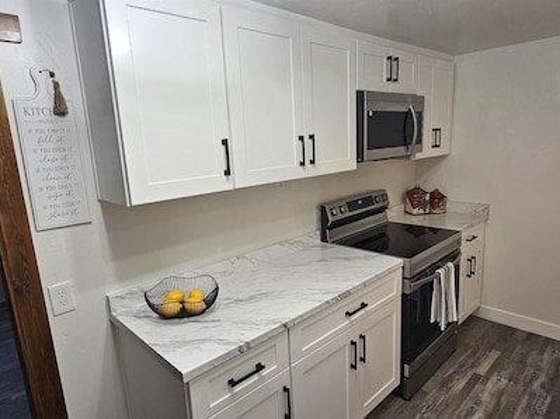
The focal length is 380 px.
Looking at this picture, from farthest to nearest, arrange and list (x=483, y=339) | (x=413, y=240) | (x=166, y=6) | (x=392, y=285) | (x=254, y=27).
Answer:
1. (x=483, y=339)
2. (x=413, y=240)
3. (x=392, y=285)
4. (x=254, y=27)
5. (x=166, y=6)

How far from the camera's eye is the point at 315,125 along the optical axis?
1.89 m

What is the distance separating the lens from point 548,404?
2.13 m

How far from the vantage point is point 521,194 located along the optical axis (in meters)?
2.77

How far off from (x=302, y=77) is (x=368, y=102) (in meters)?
0.51

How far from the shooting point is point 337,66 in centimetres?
195

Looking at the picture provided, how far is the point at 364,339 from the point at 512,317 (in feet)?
6.05

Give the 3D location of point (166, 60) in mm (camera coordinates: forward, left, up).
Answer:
(1333, 403, 528)

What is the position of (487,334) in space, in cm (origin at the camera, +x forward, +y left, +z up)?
(288, -160, -96)

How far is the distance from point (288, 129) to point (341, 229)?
3.02ft

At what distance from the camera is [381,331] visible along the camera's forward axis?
1.92m

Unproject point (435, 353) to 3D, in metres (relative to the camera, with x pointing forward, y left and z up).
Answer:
(2.35, -0.98, -0.91)

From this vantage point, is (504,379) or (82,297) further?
(504,379)

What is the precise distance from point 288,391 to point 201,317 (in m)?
0.45

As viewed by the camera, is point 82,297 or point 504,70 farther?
point 504,70

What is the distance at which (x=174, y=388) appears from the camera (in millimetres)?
1218

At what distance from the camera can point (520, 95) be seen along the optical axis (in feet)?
8.73

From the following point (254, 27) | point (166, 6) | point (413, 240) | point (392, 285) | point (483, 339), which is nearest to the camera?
point (166, 6)

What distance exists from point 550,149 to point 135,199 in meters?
2.73

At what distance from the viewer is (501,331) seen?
2916mm

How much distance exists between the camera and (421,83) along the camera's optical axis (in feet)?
8.41

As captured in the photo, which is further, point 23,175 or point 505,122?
point 505,122

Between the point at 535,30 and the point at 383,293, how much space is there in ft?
6.10
